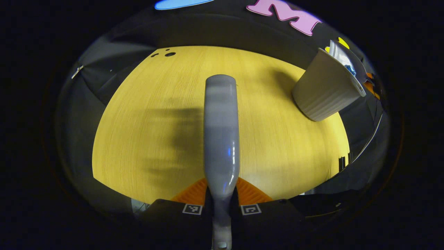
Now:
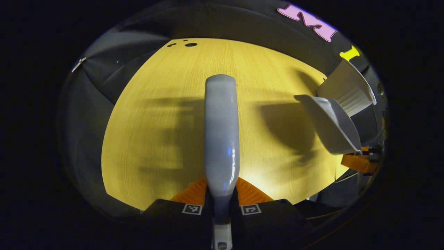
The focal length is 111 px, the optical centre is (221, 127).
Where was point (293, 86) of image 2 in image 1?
[262, 86]
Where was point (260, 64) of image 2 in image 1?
[228, 67]
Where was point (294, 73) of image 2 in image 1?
[269, 72]
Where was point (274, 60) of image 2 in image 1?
[247, 62]
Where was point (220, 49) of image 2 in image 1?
[193, 56]
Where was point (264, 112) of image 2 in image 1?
hidden
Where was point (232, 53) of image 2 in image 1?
[203, 59]
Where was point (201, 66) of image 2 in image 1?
[170, 75]
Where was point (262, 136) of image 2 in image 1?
hidden
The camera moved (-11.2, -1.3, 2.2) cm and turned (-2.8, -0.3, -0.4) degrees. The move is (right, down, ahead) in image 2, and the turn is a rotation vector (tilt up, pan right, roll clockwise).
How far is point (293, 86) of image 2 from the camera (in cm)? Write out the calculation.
Same point in image 1: (262, 86)
Lens distortion: too large to triangulate
Depth ≈ 31.2 cm
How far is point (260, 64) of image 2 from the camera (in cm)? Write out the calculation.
Same point in image 1: (228, 67)
Lens distortion: too large to triangulate
Depth ≈ 33.0 cm
